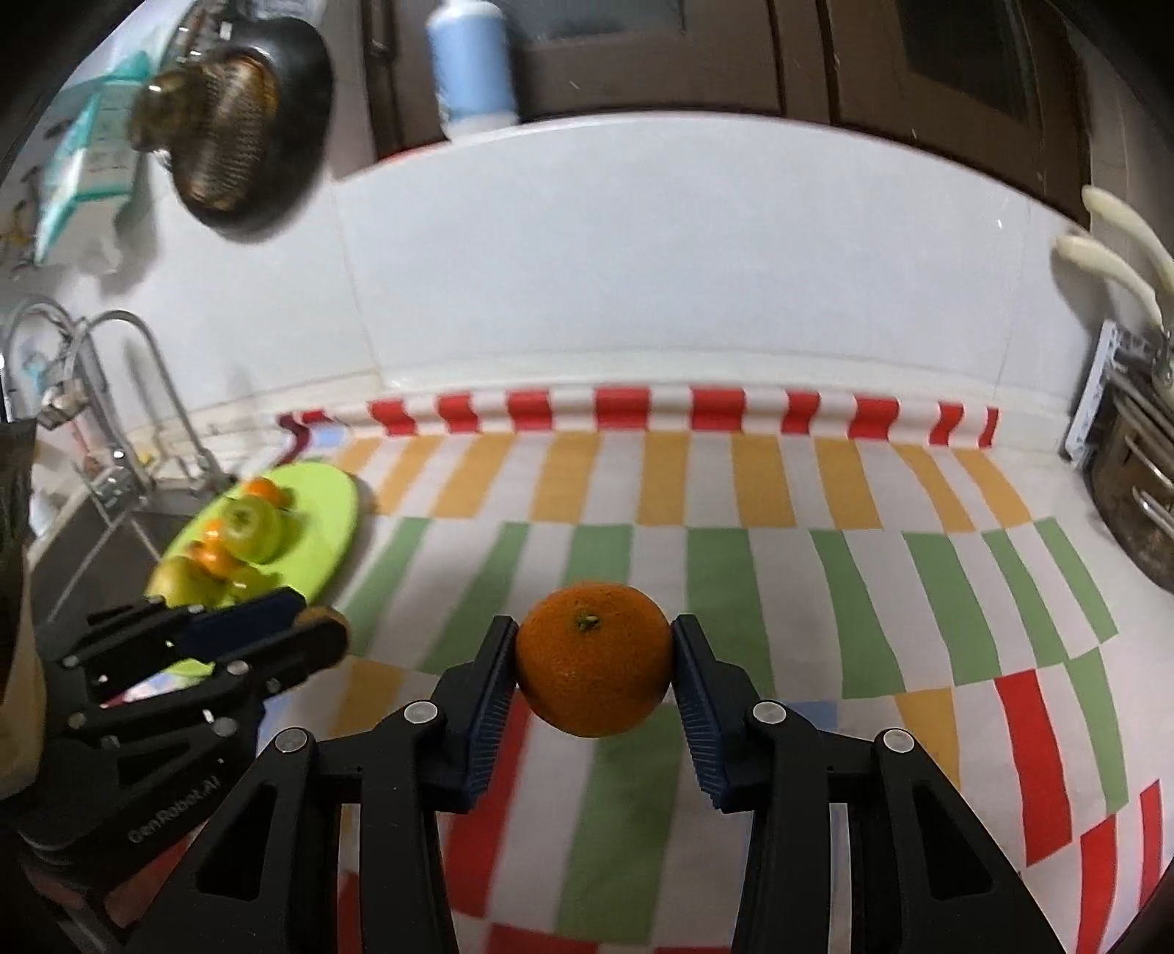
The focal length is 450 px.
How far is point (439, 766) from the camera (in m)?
0.069
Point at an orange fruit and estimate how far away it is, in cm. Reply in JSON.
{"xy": [593, 650], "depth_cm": 10.1}
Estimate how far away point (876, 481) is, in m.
0.289
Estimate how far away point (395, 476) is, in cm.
34.6
